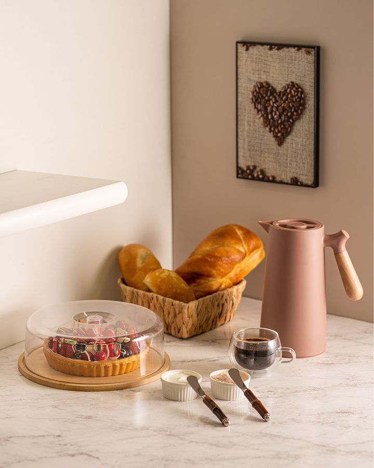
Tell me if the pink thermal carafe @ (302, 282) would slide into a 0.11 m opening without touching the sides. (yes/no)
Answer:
no
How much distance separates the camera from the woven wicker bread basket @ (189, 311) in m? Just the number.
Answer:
2.15
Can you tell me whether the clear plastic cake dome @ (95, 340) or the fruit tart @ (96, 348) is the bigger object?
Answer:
clear plastic cake dome
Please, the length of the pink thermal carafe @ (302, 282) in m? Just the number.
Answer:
0.27
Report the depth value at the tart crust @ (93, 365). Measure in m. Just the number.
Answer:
1.99
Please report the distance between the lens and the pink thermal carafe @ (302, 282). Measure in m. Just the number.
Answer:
2.06
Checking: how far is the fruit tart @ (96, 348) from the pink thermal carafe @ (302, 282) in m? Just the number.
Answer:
0.42
